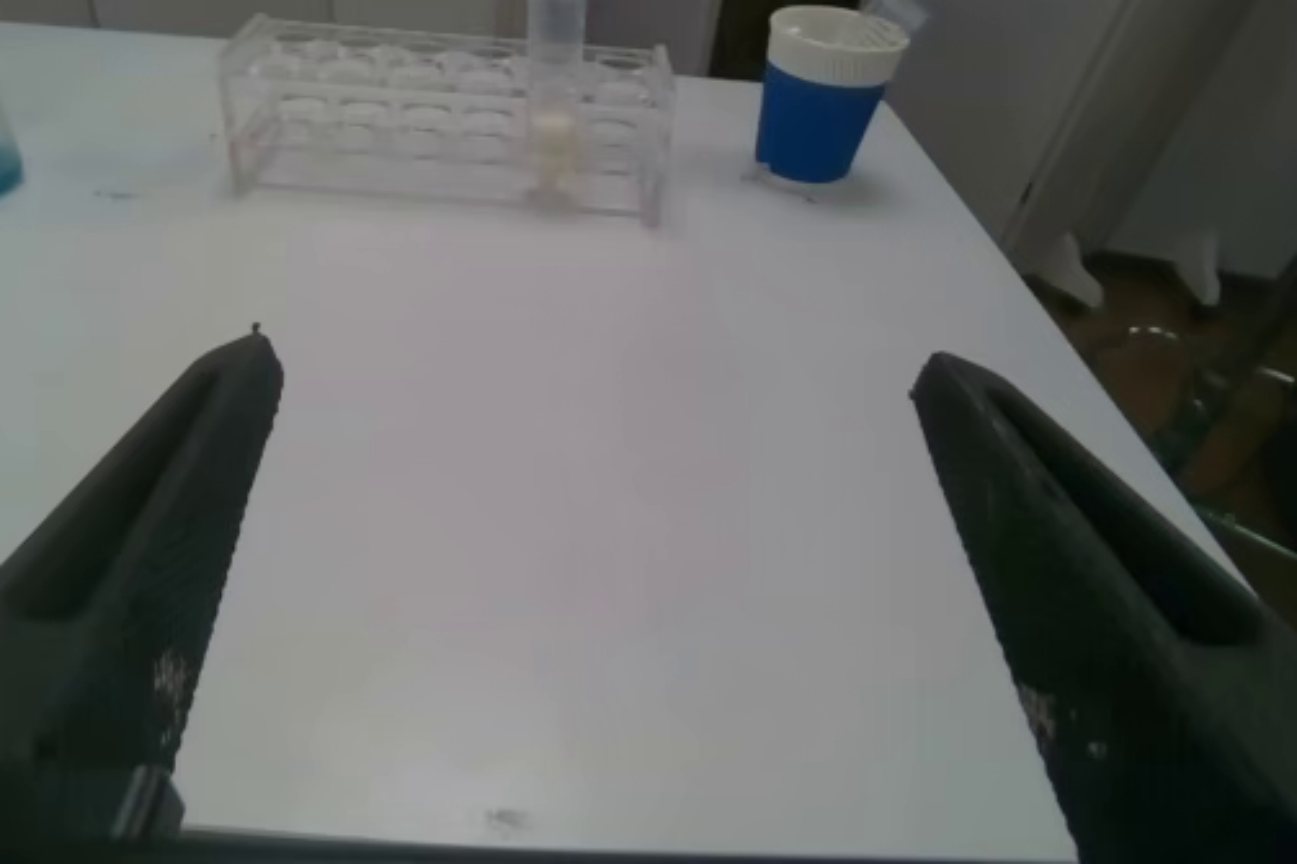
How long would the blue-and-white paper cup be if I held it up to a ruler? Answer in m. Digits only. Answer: 0.101
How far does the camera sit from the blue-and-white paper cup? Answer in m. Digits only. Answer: 0.448
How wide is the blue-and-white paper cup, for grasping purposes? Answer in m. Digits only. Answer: 0.065
